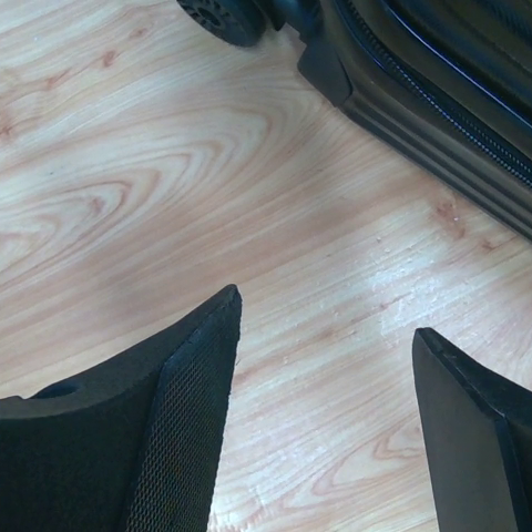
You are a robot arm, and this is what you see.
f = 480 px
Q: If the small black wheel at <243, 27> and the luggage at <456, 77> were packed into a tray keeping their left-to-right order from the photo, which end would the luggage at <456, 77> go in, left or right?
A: right
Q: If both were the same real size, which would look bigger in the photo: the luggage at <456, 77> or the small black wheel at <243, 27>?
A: the luggage
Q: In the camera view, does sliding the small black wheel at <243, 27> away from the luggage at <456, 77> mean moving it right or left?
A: left
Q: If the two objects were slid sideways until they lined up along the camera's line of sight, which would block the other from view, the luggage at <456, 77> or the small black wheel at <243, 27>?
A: the luggage
